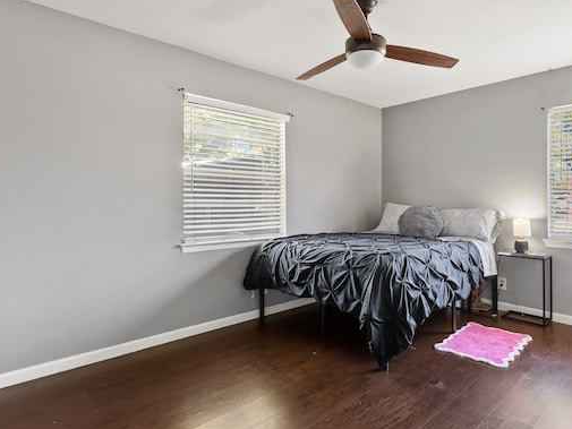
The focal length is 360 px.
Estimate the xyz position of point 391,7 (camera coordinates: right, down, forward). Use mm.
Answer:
(713, -1396, 2353)

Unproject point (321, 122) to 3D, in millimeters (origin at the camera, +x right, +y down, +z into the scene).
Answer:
(424, -1085, 4206)

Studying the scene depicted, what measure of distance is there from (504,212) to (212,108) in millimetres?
3200

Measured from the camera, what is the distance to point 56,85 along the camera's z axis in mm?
2611

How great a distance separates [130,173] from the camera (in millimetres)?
2920

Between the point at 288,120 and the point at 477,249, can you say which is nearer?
the point at 477,249

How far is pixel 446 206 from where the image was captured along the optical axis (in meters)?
4.23

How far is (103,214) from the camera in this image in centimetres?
280

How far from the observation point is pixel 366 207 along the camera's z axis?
4.79 metres

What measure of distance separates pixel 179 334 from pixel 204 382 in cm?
87

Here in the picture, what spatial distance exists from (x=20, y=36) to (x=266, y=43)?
5.47 ft

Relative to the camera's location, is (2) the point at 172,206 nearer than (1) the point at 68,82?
No

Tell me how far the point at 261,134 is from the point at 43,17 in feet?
6.08

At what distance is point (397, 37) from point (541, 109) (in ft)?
5.95

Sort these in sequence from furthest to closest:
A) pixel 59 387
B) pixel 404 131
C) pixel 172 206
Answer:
pixel 404 131, pixel 172 206, pixel 59 387

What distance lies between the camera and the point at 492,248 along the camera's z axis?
3.55 metres

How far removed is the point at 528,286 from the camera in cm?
350

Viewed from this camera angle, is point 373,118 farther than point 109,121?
Yes

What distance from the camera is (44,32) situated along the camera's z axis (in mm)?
2575

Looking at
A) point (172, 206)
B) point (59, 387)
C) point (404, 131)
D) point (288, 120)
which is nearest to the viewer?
point (59, 387)

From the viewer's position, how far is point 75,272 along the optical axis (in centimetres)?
269

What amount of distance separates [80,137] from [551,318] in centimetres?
439

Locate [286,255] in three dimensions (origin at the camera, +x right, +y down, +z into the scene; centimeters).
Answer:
(1, 36, 314)
